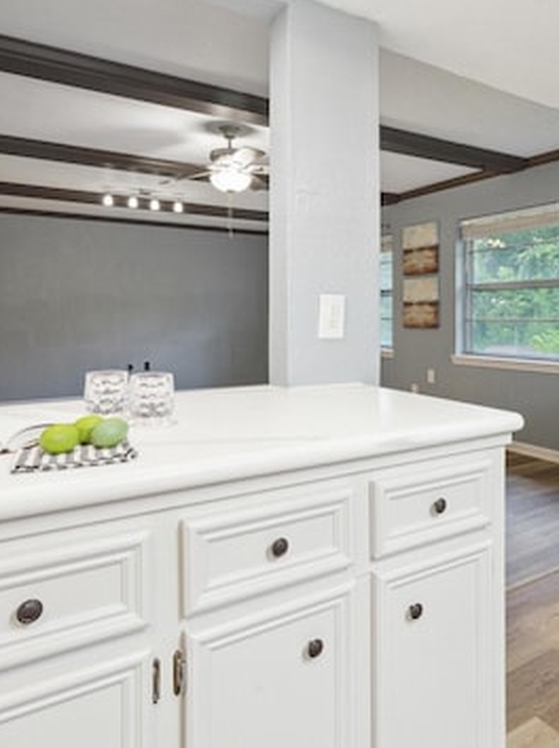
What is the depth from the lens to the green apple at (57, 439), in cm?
89.8
